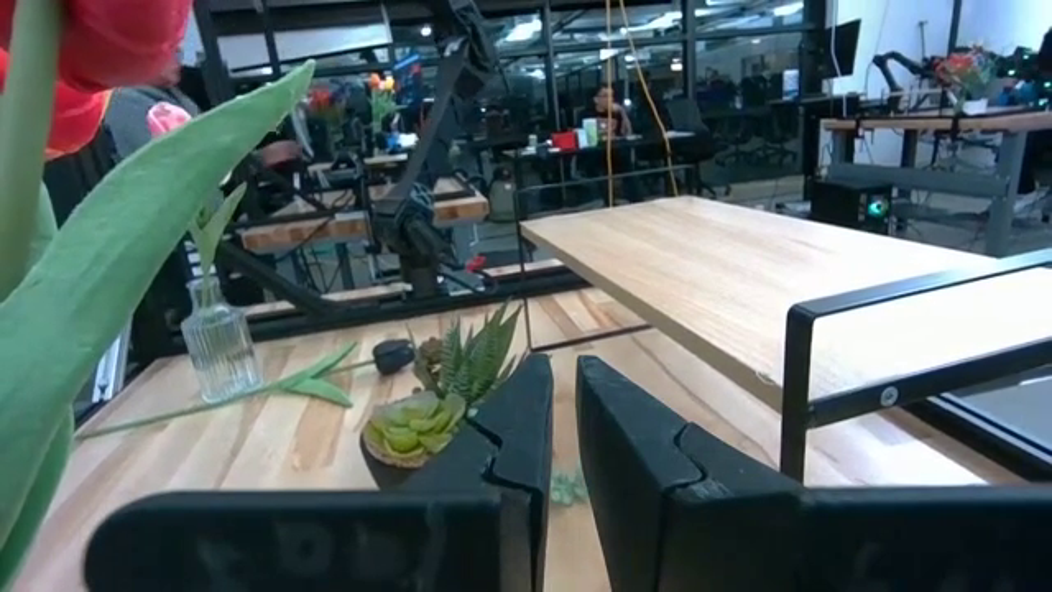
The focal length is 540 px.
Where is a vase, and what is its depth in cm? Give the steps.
Pixel: (221, 351)
Endpoints: (199, 278), (235, 394)
Apparent size = sqrt((235 - 199)^2 + (394 - 278)^2) = 121 px
True size ≈ 13.0 cm
Distance = focal length * true size / apparent size = 540 * 13.0 / 121 = 58.0 cm
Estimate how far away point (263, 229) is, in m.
1.642
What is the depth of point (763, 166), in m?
3.840
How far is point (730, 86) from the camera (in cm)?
380.6
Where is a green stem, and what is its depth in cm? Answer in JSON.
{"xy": [27, 106], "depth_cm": 7.0}
